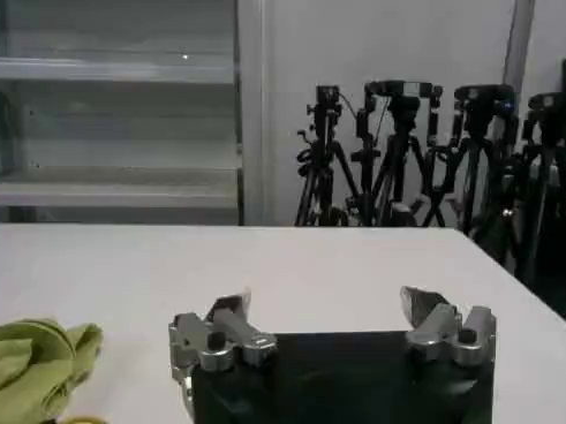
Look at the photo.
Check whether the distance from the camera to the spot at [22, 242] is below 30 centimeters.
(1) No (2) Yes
1

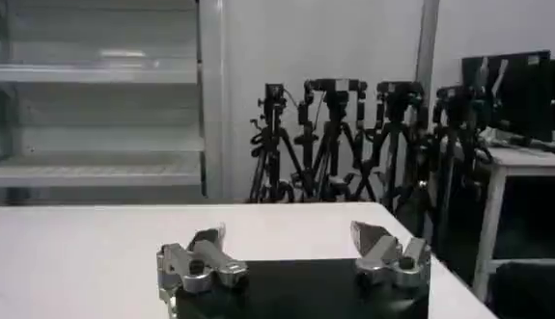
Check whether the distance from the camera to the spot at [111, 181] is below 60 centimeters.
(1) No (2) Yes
1

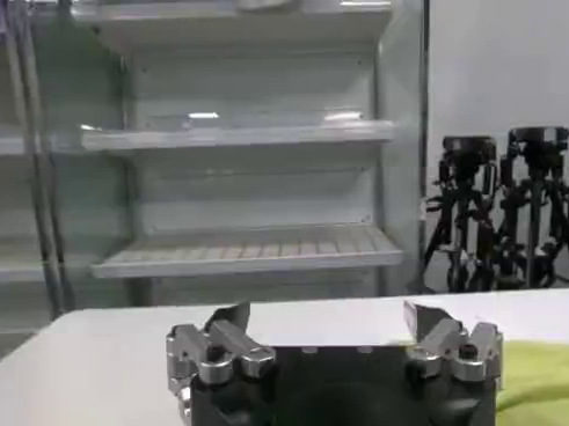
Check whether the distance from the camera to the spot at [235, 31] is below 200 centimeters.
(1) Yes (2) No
1

